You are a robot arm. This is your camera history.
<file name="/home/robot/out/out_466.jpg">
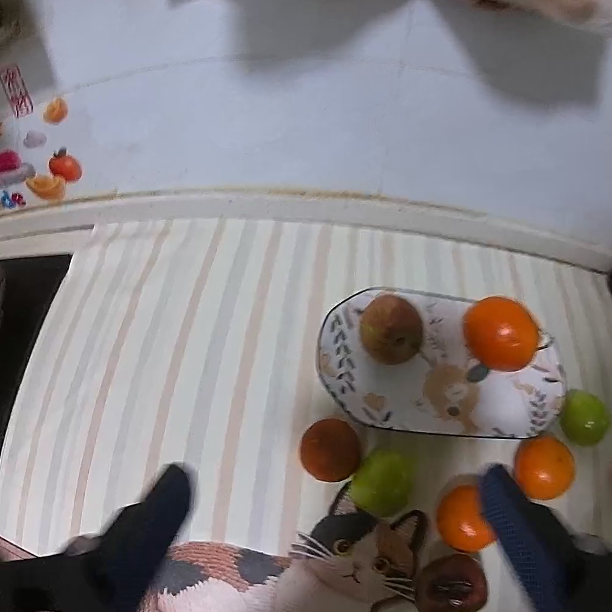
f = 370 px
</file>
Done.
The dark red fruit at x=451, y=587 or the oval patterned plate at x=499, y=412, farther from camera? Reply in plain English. The oval patterned plate, I'd say.
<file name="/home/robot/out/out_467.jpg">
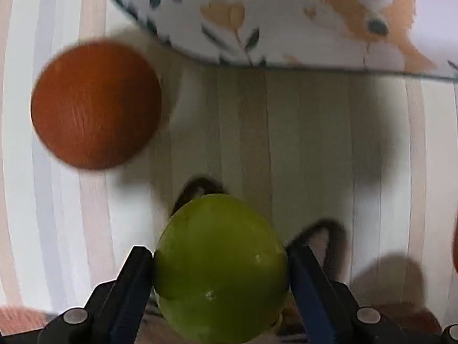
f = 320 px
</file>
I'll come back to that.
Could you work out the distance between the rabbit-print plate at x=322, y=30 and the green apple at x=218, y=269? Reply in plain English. It's about 118 mm.
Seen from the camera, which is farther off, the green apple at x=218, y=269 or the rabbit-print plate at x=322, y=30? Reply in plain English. the rabbit-print plate
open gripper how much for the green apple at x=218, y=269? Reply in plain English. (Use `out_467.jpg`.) Something like 51 mm.
